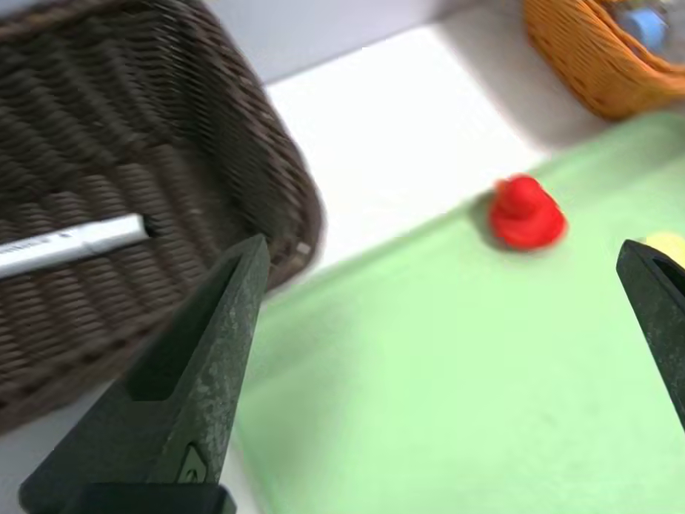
<question>Is the duck at (525, 213) more than 30 mm wide, edge to edge?</question>
<answer>yes</answer>
<question>Distance from the duck at (525, 213) to the dark brown wicker basket at (84, 133)?</question>
<answer>276 mm</answer>
<question>camera to the dark brown wicker basket at (84, 133) distance pls</question>
<answer>289 mm</answer>
